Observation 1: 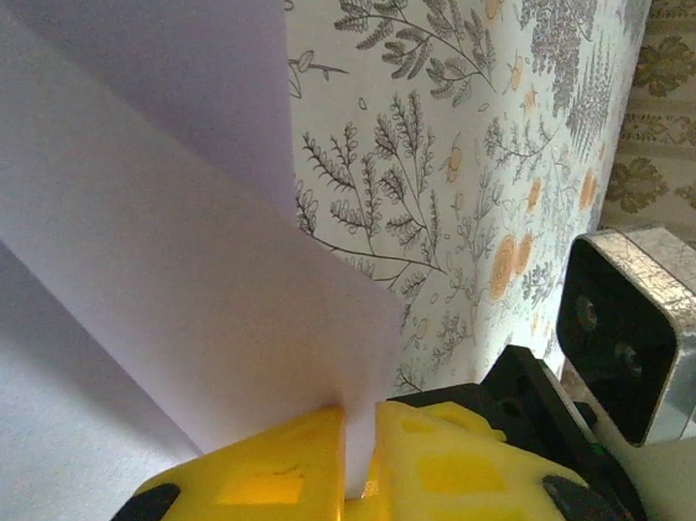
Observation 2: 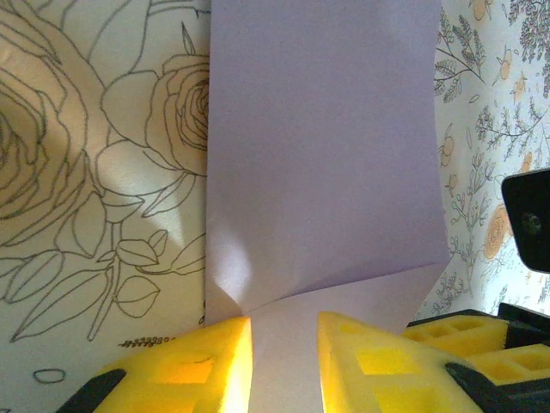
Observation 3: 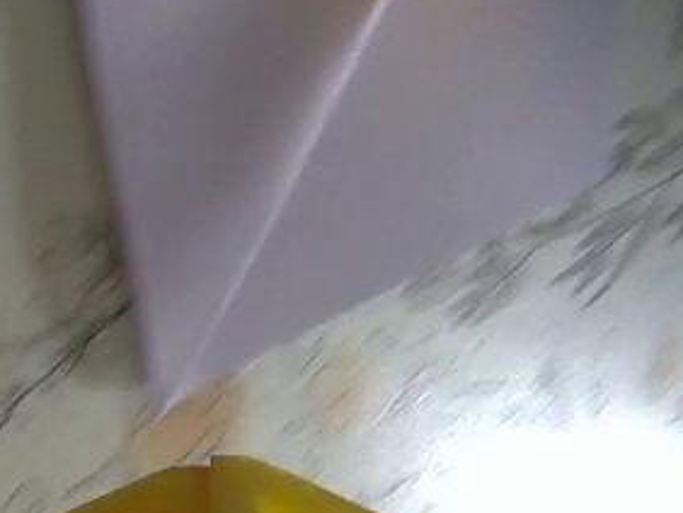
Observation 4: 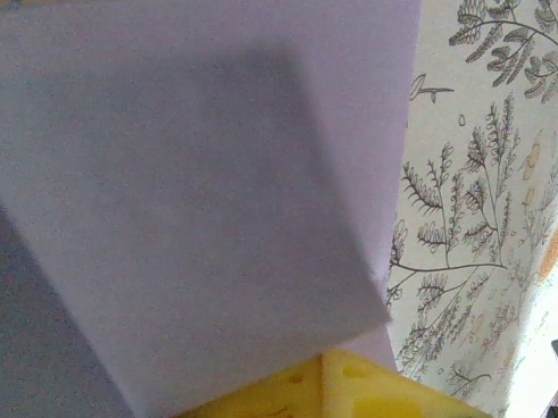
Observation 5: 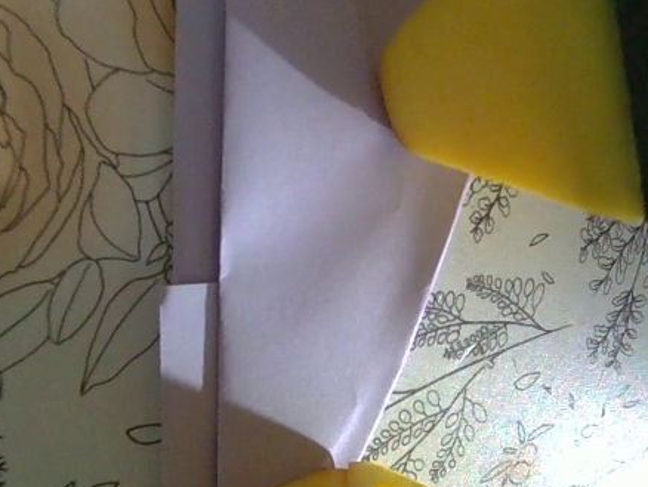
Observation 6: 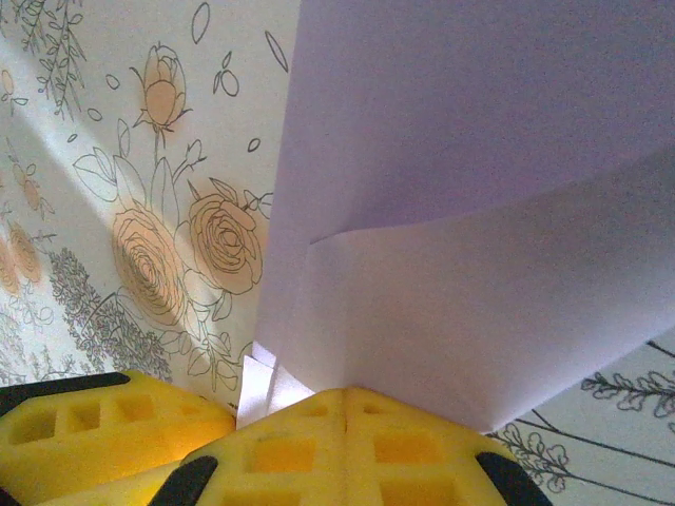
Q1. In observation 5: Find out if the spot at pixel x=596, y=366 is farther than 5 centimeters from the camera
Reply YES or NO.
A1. YES

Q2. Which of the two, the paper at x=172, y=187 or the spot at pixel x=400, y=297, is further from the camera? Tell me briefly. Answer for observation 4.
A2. The spot at pixel x=400, y=297 sits farther back.

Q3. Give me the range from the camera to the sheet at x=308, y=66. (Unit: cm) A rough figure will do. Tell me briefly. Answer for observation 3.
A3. 12 centimeters from the camera.

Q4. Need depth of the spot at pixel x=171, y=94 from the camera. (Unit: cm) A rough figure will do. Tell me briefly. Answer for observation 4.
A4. It's roughly 5 centimeters from the lens.

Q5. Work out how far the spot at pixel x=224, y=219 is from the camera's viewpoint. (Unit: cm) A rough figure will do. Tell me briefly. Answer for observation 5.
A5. Close to 8 centimeters.

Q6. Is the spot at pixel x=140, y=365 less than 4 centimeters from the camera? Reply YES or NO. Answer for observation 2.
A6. NO

